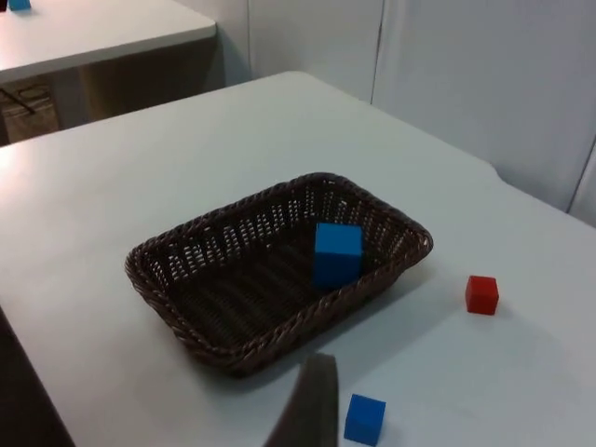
Depth reading at pixel (317, 344)? Reply in plain English.
=> 575 mm or so.
In terms of distance from the camera, does pixel (250, 90) exceed the basket at (326, 303)? (Y/N)
=> Y.
Compute the depth of pixel (320, 164) in camera coordinates. Reply in plain English.
=> Roughly 868 mm.
What distance separates pixel (115, 128) from the camera? Reply in plain English.
=> Close to 932 mm.
Looking at this photo, what's the depth of pixel (39, 391)? Reply in plain English.
=> Around 550 mm.
Give an estimate of the distance between the basket at (326, 303) and pixel (115, 128). Reply in plain English.
=> Looks like 568 mm.
What is the depth value of pixel (221, 56)? Reply in plain English.
=> The depth is 1382 mm.
